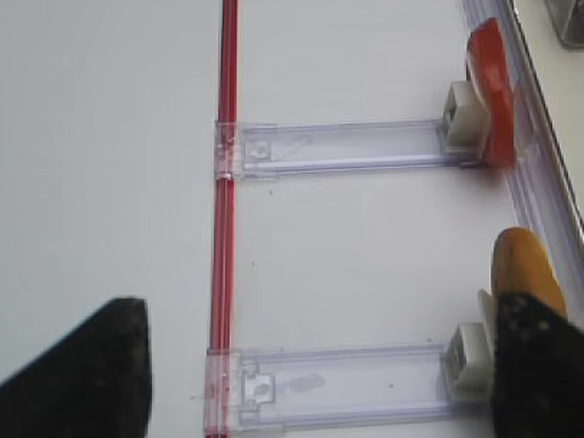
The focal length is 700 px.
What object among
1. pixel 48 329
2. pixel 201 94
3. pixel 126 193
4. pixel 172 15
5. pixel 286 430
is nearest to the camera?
pixel 286 430

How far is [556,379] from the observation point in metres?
0.092

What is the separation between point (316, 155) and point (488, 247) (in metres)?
0.111

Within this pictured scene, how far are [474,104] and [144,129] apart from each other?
0.638ft

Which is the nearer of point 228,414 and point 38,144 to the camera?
point 228,414

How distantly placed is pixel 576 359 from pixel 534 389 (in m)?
0.010

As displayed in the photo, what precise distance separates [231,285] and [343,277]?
58 millimetres

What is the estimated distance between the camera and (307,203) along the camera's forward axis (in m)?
0.394

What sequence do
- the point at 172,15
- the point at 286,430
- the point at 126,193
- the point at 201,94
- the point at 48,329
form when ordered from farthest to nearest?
the point at 172,15, the point at 201,94, the point at 126,193, the point at 48,329, the point at 286,430

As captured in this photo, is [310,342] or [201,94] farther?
[201,94]

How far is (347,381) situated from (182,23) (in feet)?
0.875

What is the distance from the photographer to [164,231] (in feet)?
1.272

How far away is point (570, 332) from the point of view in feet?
0.329

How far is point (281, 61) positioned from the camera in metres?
0.451

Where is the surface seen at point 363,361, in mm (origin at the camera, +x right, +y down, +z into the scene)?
(35, 69, 345)

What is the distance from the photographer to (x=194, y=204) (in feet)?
1.300

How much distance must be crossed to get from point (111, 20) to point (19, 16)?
6.3 centimetres

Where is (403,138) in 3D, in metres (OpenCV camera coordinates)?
(0.067, -0.048, 0.414)

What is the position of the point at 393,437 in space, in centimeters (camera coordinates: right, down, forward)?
(4.7, 9.9, 32.7)

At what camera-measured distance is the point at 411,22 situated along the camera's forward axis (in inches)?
18.29

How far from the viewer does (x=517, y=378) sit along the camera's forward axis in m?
0.107

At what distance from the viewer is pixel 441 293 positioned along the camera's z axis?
0.362 m

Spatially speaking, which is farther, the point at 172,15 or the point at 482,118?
the point at 172,15
